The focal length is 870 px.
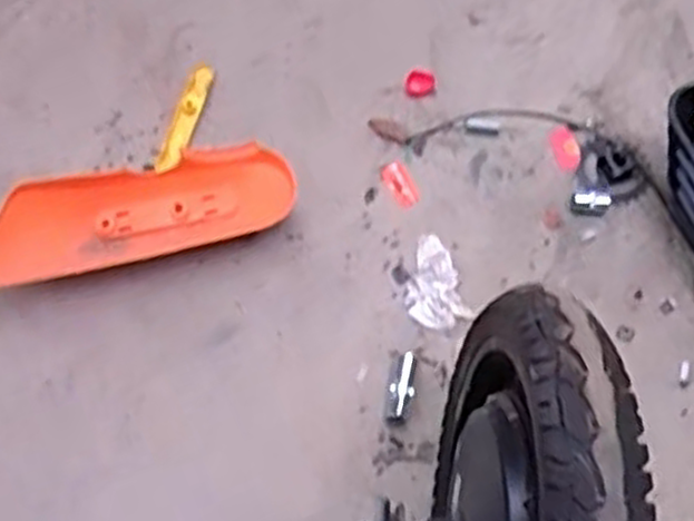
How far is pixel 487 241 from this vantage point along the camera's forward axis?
0.969 metres

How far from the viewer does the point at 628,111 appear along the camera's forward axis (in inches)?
41.03

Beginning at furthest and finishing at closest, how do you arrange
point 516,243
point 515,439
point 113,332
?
point 516,243, point 113,332, point 515,439

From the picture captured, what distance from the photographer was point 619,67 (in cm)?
106.0

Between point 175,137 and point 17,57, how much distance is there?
191 mm

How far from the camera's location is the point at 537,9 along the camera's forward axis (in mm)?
1097

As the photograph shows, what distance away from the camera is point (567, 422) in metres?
0.507

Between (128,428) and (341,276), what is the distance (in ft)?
0.890

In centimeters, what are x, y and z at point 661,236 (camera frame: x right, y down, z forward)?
(34.8, -2.6, 98.6)

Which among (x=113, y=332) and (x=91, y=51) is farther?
(x=91, y=51)

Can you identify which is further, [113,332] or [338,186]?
[338,186]

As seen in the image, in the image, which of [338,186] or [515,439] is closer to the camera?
[515,439]

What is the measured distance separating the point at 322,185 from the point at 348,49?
175 millimetres

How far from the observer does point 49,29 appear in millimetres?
969

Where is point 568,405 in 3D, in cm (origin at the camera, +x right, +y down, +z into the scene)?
(12.9, 8.5, 51.3)

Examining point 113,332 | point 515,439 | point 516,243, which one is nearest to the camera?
point 515,439

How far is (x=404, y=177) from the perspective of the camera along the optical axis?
3.234 ft

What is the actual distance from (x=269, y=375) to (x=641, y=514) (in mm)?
476

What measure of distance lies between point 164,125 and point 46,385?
313 millimetres

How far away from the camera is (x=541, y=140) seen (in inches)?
40.16

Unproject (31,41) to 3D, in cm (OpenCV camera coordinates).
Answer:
(-34.4, -23.8, 94.7)

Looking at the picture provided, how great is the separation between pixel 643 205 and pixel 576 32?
23.8cm

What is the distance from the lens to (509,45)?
3.517 ft
